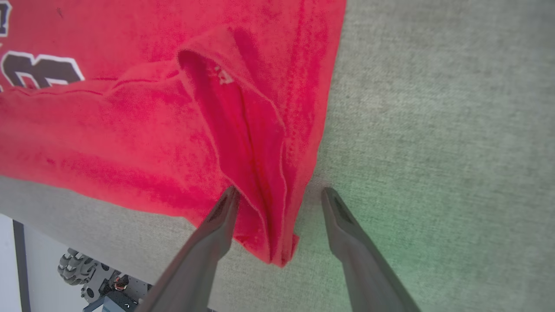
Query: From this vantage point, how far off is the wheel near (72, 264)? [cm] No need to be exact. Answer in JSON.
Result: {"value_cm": 42}
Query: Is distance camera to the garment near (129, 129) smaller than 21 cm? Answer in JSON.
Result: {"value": true}
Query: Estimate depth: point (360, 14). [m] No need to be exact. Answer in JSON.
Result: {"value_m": 0.08}
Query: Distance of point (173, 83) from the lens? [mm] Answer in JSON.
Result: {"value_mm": 99}
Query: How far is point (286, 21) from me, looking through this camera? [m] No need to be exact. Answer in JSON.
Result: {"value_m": 0.08}
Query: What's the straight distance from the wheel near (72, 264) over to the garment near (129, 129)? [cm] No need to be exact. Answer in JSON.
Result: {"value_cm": 51}
